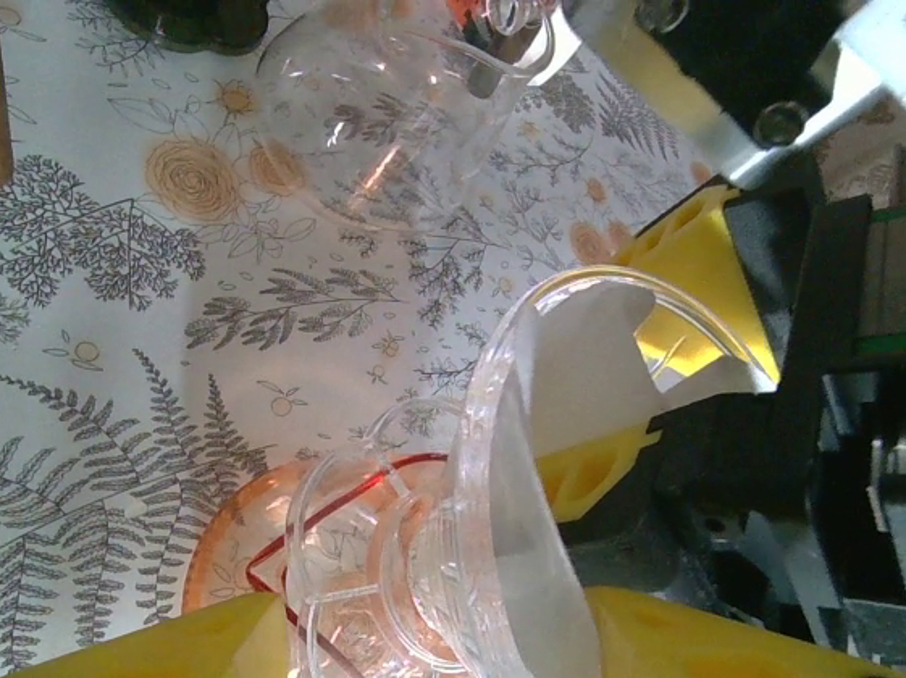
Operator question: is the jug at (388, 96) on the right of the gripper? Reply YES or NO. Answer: NO
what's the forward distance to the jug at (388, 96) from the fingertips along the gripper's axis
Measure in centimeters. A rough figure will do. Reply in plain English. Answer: Approximately 32 cm.
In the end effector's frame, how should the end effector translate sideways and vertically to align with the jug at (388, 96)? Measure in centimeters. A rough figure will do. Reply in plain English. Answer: Go 2 cm to the left and 7 cm up.
